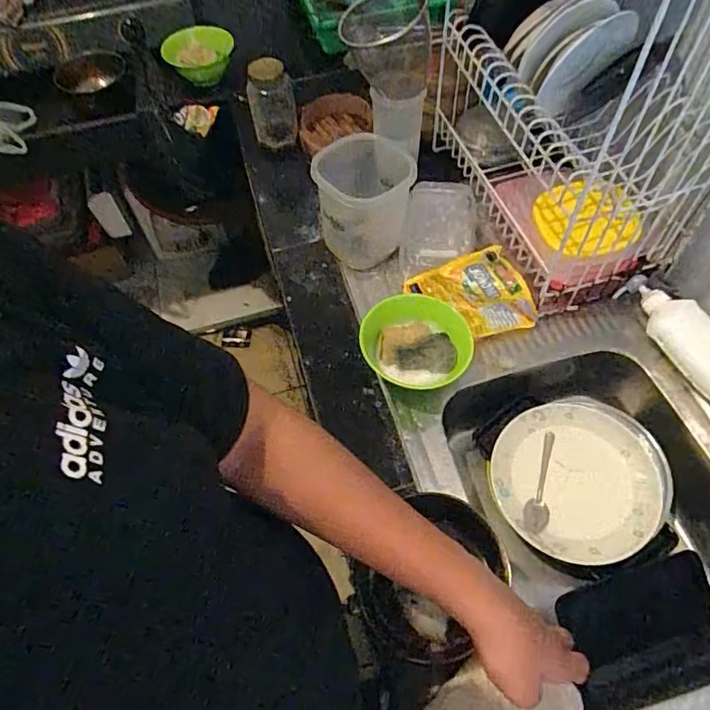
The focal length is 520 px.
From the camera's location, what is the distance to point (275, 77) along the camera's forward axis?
966 millimetres

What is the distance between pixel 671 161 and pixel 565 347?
0.27m

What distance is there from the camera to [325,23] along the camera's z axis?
113.7 centimetres

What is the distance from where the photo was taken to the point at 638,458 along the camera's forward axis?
0.73 m

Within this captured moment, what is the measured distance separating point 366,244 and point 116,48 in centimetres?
77.6

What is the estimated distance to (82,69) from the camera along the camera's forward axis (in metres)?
1.13

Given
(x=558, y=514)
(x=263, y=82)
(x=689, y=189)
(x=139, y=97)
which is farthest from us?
(x=139, y=97)

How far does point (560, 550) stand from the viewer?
68.5 cm

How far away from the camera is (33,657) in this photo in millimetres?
422

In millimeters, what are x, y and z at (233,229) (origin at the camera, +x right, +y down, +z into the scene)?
(-339, -350, 1450)

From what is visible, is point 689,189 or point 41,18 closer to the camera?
point 689,189

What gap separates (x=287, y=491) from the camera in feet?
1.39

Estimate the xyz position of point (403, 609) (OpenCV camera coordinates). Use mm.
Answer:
(56, 293, 599)

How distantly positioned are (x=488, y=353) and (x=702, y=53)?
0.41 meters

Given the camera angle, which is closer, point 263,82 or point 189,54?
point 263,82

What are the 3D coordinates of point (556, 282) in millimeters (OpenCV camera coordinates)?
(290, -104, 749)

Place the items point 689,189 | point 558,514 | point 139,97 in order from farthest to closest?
point 139,97
point 558,514
point 689,189

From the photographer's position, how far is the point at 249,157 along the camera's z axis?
1.09 metres

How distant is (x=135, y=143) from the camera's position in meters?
1.19

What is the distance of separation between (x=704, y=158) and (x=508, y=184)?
297mm

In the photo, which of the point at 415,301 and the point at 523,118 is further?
the point at 415,301

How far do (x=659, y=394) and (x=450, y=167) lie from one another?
22.02 inches

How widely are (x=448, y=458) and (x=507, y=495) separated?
10.4 cm
